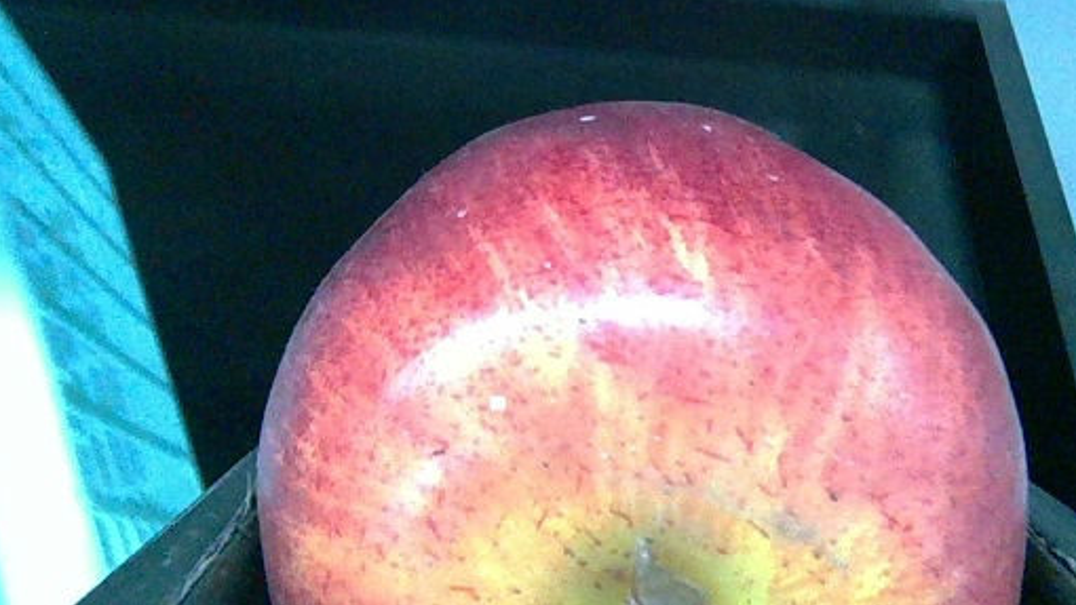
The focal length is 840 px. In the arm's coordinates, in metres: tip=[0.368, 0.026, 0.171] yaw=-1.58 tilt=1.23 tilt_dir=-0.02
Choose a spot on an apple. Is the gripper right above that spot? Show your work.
Apple: at (646, 393)
Spot straight below the gripper: (616, 466)
Gap right in the image: about -0.003 m
Gap up in the image: about -0.016 m, ignoring height (the point only appears above the landing spot because of the viewpoint)
Image right, in the arm's axes = (cos(yaw), sin(yaw)) = (cos(-1.58), sin(-1.58)) = (-0.009, -1.000)
Image up, in the arm's axes = (-sin(yaw), cos(yaw)) = (1.000, -0.009)
Move = gap right * image right + gap up * image up = -0.003 * (-0.009, -1.000) + (-0.016) * (1.000, -0.009) = (-0.016, 0.003) m
Goal = tip + move = (0.368, 0.026) + (-0.016, 0.003) = (0.352, 0.029) m
Distance to move = sqrt((-0.016)^2 + 0.003^2) = 0.016 m
Lined up (within 0.02 m)? 0.016 < 0.02, so yes
